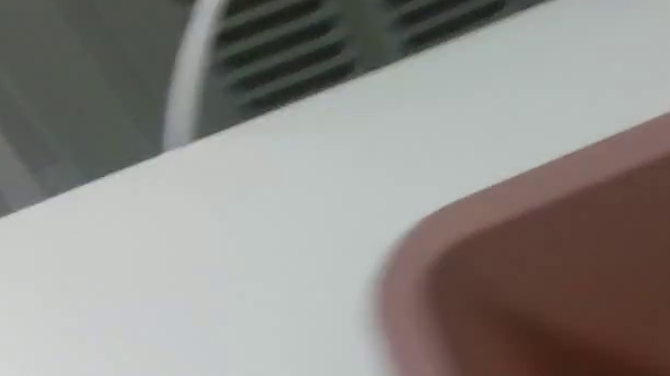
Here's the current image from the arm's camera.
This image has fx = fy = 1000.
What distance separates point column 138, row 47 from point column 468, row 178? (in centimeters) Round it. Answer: 26 centimeters
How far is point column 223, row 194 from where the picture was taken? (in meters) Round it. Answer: 0.53 meters
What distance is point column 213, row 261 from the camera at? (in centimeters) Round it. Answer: 50 centimeters
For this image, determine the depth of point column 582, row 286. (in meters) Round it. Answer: 0.32 meters
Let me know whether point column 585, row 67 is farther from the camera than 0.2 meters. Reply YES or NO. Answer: YES
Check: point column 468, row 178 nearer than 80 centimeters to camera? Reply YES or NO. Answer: YES
